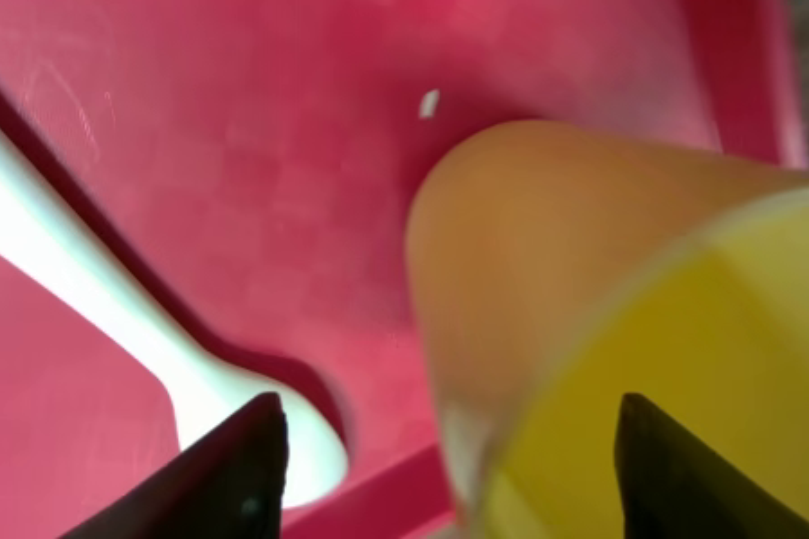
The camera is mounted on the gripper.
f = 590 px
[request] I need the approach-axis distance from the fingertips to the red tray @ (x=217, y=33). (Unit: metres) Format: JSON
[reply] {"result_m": 0.048}
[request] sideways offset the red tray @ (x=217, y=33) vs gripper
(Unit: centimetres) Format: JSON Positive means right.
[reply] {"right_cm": -4.6}
